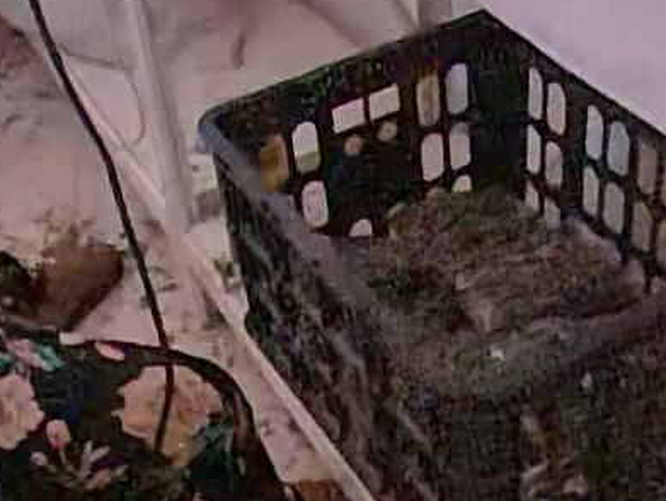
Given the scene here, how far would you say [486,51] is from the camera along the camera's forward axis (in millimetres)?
1074

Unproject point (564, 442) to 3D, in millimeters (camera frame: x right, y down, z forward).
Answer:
(193, 160, 908)

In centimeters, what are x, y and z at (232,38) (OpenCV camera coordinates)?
(-13.5, -28.5, 146.1)

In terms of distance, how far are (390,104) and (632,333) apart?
1.161 ft

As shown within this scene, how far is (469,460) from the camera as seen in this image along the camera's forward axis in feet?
3.04

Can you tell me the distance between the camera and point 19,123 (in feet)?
5.66

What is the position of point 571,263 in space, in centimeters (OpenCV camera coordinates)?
(23.5, 1.3, 106.9)

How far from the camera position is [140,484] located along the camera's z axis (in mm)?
665

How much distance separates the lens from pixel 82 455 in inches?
25.88

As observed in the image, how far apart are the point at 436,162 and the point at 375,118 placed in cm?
12.4

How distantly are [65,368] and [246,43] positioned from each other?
82.3 centimetres

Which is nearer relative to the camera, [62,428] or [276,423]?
[62,428]

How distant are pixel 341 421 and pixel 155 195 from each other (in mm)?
543

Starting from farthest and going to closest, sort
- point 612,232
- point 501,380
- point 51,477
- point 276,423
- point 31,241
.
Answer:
point 31,241 → point 276,423 → point 612,232 → point 501,380 → point 51,477

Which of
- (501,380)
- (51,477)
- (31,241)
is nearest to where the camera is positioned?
(51,477)

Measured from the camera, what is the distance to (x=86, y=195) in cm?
173.9

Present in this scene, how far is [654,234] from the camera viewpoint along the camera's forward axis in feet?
3.39

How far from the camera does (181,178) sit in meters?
1.39

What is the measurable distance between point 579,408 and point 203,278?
519 millimetres

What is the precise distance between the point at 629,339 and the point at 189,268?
1.782 ft

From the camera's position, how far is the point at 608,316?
96.7 cm

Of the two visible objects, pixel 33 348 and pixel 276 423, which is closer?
pixel 33 348

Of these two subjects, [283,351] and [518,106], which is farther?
[518,106]
